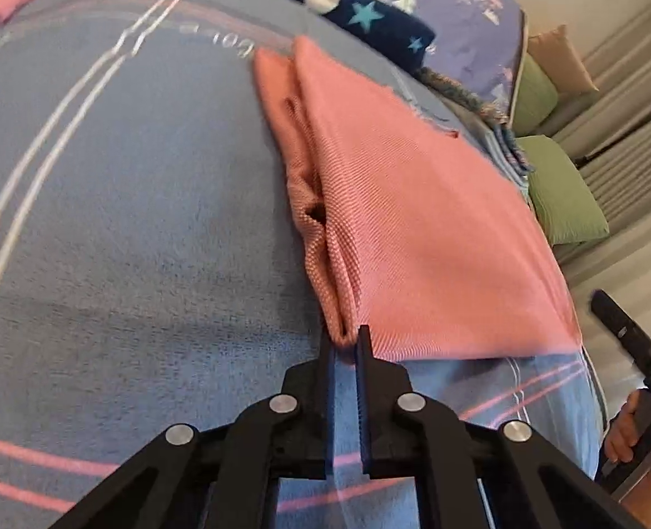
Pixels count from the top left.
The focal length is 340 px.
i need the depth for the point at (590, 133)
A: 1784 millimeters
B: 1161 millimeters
B

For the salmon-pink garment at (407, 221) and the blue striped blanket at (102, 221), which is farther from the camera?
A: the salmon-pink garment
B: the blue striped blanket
A

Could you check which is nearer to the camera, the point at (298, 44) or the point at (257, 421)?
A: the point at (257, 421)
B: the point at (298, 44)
A

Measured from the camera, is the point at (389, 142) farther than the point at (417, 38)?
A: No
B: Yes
A

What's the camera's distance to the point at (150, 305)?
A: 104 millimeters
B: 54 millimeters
A

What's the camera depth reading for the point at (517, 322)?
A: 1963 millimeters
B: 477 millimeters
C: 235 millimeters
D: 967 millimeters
C

